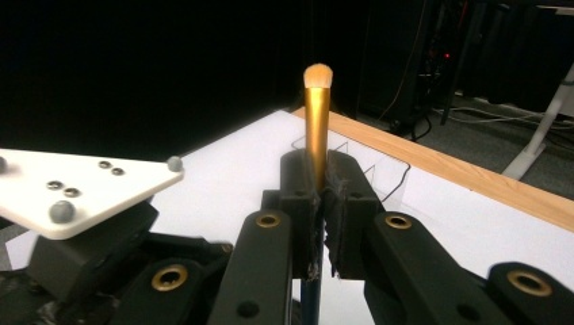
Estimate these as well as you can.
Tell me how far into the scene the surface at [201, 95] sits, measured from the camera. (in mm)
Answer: Roughly 625 millimeters.
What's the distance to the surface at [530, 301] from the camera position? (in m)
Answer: It's roughly 0.050 meters from the lens.
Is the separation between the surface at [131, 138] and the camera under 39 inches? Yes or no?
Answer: Yes
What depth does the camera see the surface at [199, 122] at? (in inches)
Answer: It's 25.3 inches away.
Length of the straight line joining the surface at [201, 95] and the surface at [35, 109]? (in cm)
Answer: Just about 27.8 centimeters.
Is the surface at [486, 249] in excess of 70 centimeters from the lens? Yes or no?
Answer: No
